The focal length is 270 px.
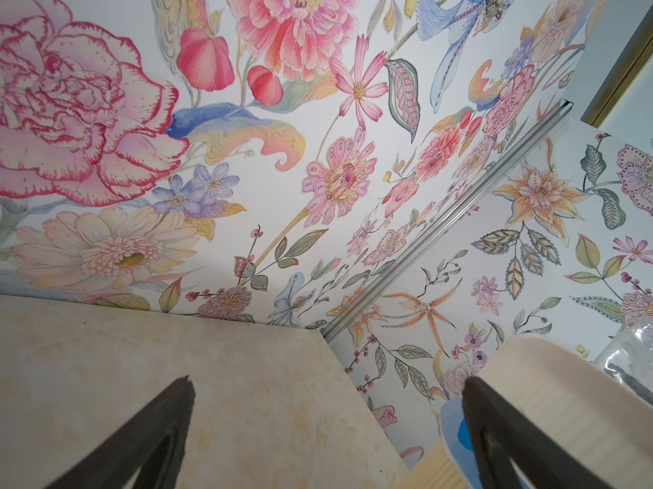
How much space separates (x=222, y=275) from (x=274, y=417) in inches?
7.85

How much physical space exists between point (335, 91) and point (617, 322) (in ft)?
2.630

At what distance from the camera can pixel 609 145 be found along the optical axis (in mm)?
723

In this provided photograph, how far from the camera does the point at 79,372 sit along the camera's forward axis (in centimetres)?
23.3

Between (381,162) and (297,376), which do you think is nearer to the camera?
(381,162)

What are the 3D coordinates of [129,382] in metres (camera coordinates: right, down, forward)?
(-0.183, 0.120, 0.260)

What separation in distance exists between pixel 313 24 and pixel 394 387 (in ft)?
2.552

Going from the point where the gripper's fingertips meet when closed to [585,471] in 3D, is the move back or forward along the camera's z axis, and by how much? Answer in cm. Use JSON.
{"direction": "back", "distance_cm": 3.7}

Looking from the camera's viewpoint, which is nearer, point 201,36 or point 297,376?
point 201,36

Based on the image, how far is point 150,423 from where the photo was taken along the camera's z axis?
74mm

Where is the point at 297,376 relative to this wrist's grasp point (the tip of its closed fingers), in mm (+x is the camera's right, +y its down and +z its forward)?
(-54, 181, 421)

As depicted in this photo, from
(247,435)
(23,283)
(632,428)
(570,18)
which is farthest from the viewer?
(570,18)

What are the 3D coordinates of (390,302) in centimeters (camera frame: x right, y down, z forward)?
(19.1, 16.1, 82.0)

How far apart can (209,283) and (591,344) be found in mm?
825

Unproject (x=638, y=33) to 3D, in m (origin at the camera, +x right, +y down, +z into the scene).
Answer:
(1.607, -1.017, 1.370)

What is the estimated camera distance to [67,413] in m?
0.209

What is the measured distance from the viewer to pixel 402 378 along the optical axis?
29.65 inches

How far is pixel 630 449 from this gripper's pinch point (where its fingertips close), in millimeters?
175

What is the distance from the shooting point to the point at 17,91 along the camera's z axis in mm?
160

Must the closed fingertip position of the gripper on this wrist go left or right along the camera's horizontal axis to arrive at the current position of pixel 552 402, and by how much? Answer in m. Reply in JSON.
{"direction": "right", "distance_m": 0.145}

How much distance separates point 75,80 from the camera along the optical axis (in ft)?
0.562

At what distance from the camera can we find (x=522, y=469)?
70mm

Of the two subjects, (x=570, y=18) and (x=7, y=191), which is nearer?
(x=7, y=191)

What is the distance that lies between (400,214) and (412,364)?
1.311 ft

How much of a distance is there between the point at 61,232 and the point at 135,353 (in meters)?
0.131

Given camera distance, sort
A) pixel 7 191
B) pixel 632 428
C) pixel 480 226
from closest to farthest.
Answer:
pixel 632 428 → pixel 7 191 → pixel 480 226

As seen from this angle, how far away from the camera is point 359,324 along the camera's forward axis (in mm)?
834
